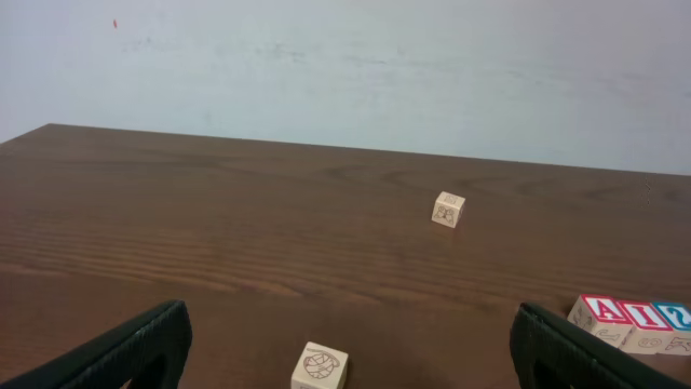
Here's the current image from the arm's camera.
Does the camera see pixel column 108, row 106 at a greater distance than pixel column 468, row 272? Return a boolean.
True
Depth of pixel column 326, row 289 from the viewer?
33.2 cm
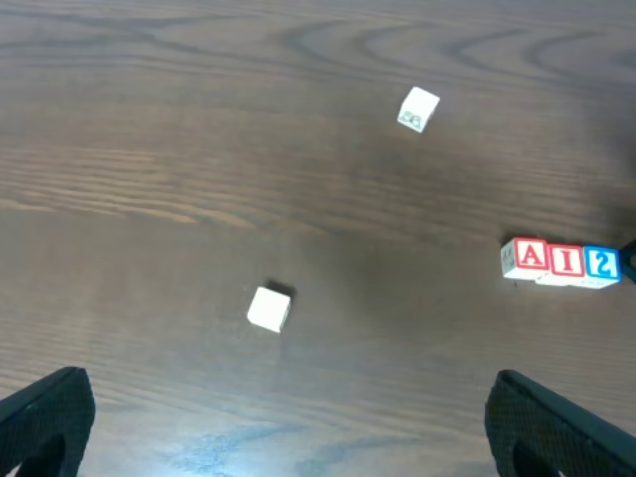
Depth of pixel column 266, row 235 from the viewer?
43.7 cm
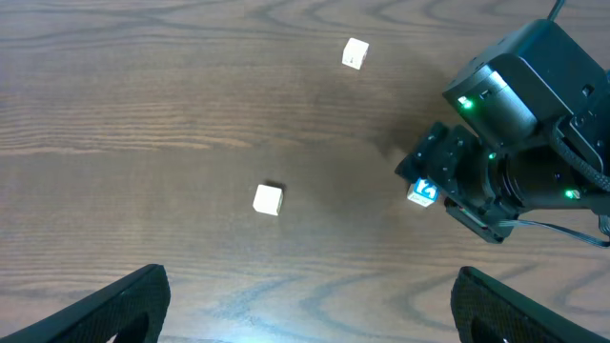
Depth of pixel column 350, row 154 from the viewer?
44.6 cm
